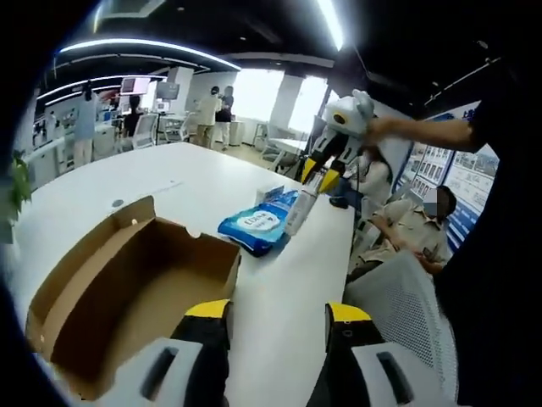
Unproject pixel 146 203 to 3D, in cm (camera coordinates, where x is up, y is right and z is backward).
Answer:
(2.8, -21.8, -23.7)

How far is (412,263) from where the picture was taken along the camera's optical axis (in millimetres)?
243

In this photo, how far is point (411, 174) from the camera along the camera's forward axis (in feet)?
8.813

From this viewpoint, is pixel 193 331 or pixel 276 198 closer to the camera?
pixel 193 331

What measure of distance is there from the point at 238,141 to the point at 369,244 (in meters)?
3.787

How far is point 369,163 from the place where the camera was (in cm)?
150.1

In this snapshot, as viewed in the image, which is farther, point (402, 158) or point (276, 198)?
point (402, 158)

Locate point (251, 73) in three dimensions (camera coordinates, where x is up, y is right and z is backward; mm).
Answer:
(3959, -713, -3572)

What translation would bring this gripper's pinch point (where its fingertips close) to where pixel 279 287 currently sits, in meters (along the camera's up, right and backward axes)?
(-0.071, 0.004, -0.182)

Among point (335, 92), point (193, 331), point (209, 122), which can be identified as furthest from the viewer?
point (209, 122)

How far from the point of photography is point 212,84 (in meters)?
3.792

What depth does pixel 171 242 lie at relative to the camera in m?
0.247

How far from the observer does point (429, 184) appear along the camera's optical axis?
196.6 cm

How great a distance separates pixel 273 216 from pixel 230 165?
1.602ft

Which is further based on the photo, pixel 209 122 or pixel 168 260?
pixel 209 122

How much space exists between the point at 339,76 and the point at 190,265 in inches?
39.55

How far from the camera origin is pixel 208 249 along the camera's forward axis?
0.247 m

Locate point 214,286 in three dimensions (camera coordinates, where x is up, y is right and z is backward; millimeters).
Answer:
(-107, -103, -263)

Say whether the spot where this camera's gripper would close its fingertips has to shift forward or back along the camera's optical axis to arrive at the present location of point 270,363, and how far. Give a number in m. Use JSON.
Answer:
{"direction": "forward", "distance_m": 0.060}

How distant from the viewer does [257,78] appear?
3.627 meters

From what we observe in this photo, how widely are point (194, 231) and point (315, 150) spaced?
305 mm

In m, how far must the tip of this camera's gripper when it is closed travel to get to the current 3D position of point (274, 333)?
0.157

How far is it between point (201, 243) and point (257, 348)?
0.563 ft

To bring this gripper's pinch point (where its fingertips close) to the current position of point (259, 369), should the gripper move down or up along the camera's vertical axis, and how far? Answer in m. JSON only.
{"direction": "down", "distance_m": 0.146}

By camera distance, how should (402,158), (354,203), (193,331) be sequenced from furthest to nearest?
(402,158) → (354,203) → (193,331)

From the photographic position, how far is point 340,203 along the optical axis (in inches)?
28.56

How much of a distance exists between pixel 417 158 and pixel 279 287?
3.810m
